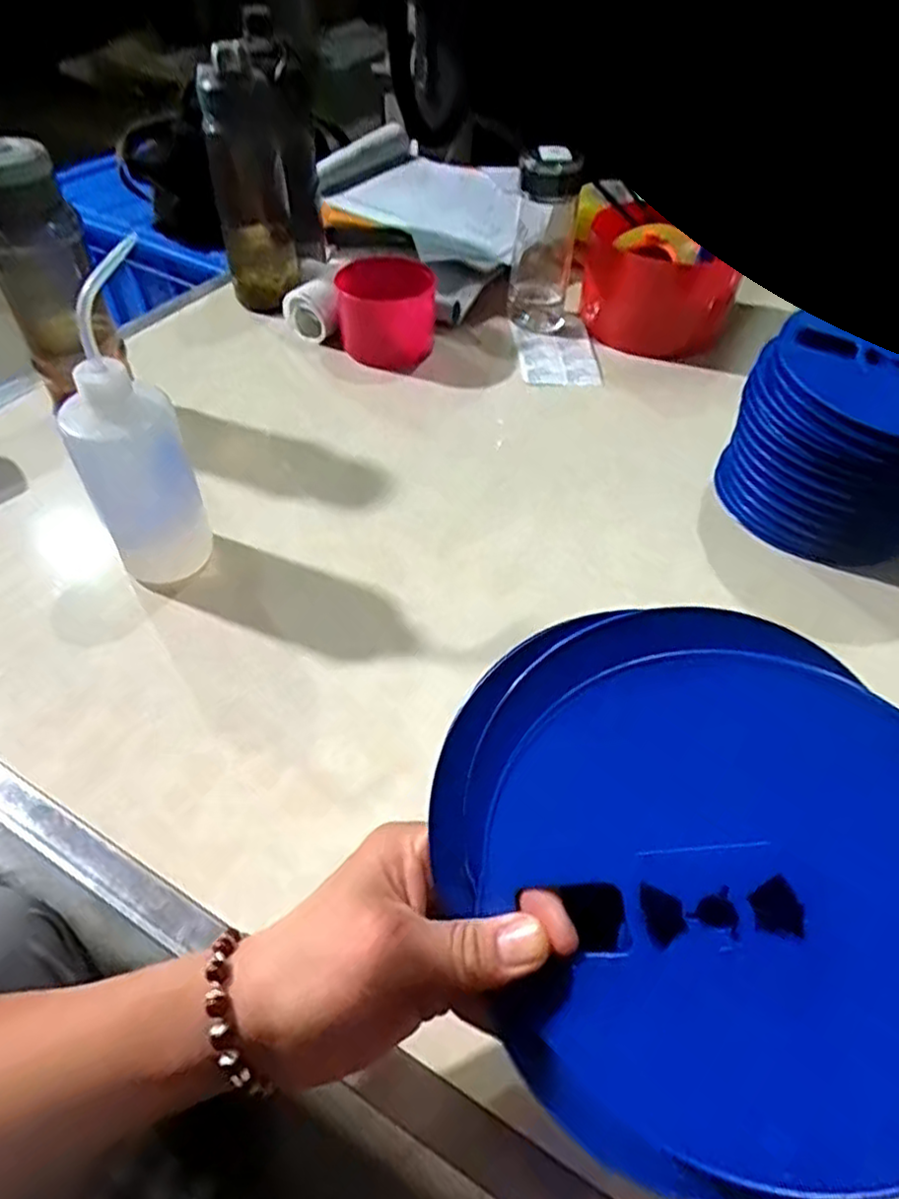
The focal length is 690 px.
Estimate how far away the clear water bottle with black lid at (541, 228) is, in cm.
76.2
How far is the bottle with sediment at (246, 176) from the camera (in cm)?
75.0
